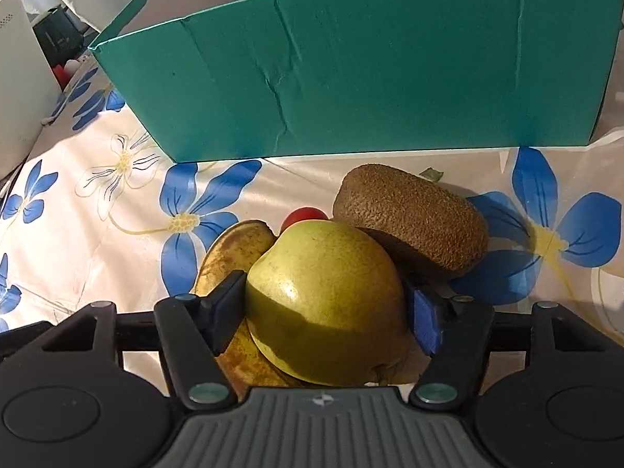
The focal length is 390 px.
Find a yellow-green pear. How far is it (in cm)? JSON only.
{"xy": [325, 300], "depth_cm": 10.8}
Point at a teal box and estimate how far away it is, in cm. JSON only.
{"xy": [446, 16], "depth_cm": 14.8}
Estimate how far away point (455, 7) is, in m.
0.143
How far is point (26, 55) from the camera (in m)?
0.385
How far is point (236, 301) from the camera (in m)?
0.115
